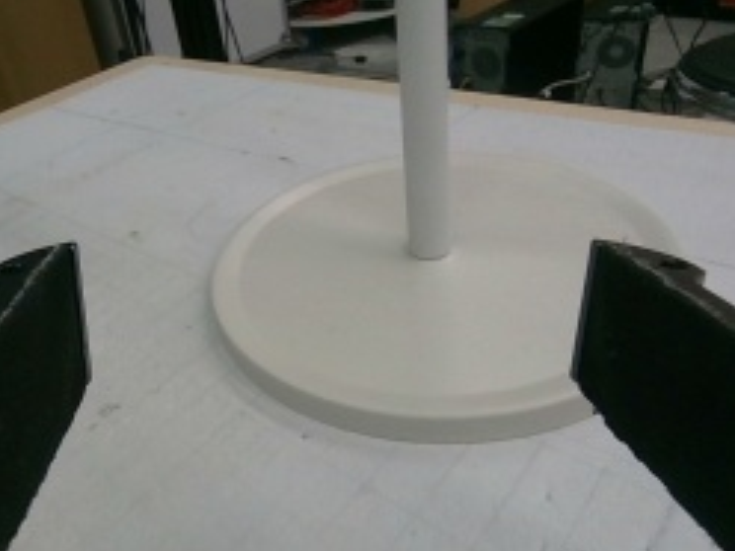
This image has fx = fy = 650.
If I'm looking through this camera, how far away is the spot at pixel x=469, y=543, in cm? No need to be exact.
Somewhere near 20 cm.
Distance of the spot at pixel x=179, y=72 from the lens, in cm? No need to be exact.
Close to 64 cm.
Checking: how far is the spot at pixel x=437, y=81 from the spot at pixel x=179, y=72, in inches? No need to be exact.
About 18 in apart.
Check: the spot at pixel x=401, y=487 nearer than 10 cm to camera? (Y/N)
N
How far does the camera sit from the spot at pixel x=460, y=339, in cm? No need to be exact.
Approximately 26 cm.
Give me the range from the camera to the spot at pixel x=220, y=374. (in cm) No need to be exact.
That's 26 cm.
